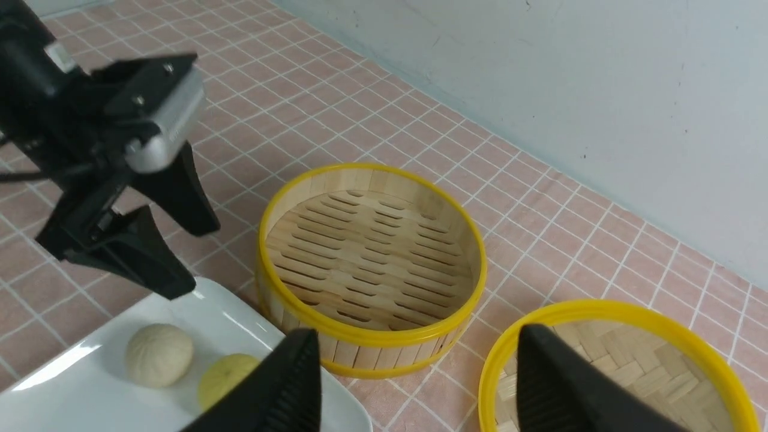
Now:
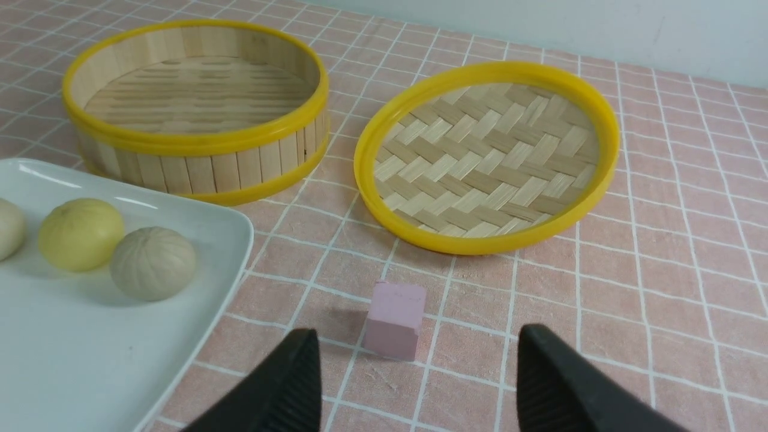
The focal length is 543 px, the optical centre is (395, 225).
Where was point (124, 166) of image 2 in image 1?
[286, 321]
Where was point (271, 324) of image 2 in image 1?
out of view
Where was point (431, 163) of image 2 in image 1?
hidden
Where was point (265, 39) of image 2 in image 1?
[441, 203]
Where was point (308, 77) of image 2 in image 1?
[468, 254]
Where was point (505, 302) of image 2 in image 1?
out of view
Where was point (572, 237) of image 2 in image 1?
out of view
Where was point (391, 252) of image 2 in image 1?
out of view
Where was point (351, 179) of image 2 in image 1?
[475, 383]
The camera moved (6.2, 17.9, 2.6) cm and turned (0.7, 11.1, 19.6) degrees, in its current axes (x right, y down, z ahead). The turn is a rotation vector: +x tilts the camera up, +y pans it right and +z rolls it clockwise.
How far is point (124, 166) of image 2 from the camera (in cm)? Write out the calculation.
Same point in image 1: (286, 321)
Lens distortion: small
With the camera's turn undone = (286, 321) rotated by (-0.7, -11.1, -19.6) degrees = (215, 384)
Parallax in y = 384 − 166 = 218 px
Pixels from centre = 384 − 225 = 159 px
Depth = (focal length × move down − pixels from centre × move ahead) ÷ parallax = (543 × 17.9 − 159 × 2.6) ÷ 218 = (9719.7 − 413.4) ÷ 218 = 9306.3 ÷ 218 = 42.7 cm
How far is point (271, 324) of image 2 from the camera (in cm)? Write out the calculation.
Same point in image 1: out of view, so can't triangulate
Estimated depth ≈ 36.9 cm
